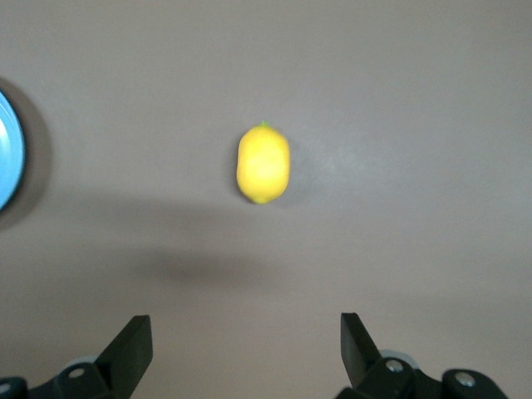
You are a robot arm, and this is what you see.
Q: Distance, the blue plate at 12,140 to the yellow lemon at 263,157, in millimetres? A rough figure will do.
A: 295mm
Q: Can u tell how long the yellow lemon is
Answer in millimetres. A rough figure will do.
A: 88mm
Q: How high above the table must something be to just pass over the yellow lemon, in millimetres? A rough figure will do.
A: 65mm
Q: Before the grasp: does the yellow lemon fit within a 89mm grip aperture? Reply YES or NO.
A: YES
